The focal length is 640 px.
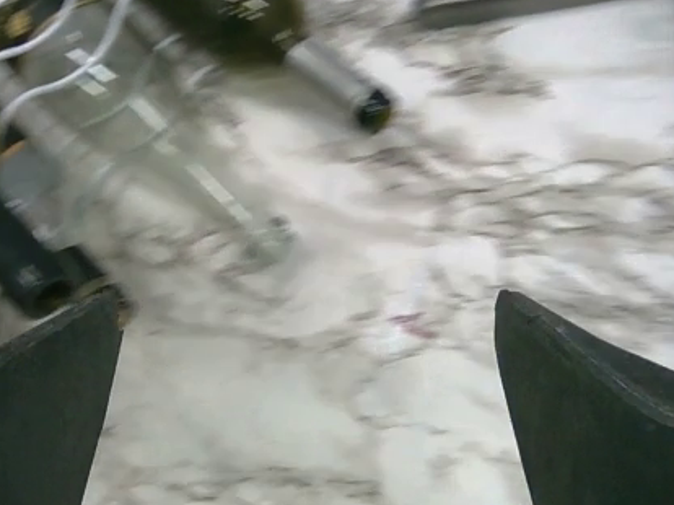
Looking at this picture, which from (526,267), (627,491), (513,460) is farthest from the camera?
(526,267)

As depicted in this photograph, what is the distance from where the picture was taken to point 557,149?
396 millimetres

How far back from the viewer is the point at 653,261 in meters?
0.370

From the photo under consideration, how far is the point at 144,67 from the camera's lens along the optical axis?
1.307 ft

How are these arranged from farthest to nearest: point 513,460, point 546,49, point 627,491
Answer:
point 546,49, point 513,460, point 627,491

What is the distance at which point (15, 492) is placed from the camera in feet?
0.331

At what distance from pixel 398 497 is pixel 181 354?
15.6 centimetres

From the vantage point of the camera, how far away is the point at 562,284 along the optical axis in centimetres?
37.5

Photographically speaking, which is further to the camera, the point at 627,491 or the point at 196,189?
the point at 196,189

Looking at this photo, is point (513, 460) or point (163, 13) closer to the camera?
point (513, 460)

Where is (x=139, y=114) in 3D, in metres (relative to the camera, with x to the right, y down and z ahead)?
(-0.123, -0.085, 0.391)

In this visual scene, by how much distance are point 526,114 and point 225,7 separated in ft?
0.656

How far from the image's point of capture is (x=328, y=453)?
373 millimetres

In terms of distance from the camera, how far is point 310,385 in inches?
15.14

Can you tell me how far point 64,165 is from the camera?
1.446 ft

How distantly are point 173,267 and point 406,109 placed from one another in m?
0.185

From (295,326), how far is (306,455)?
7.5cm

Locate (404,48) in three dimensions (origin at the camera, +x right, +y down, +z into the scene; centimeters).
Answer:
(4.6, -14.0, 43.2)

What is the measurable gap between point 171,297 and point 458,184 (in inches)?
7.76

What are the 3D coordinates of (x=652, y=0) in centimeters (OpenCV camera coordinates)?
(20.7, -16.5, 41.1)

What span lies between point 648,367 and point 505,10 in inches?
14.55

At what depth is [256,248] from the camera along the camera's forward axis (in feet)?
1.326

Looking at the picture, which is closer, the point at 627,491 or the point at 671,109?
the point at 627,491
